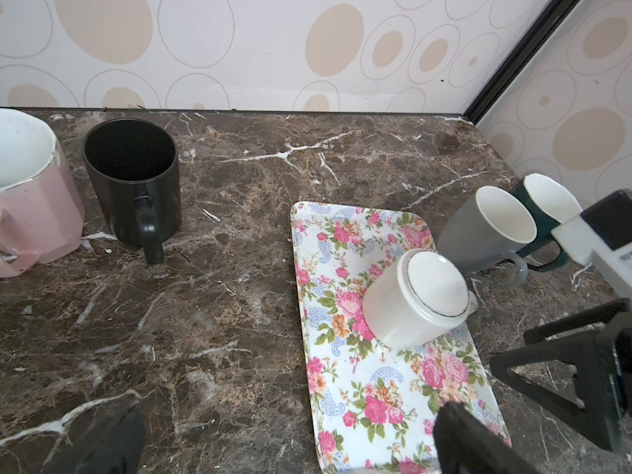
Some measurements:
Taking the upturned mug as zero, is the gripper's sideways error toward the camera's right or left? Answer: Left.
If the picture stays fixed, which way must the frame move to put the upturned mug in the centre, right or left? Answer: Right.
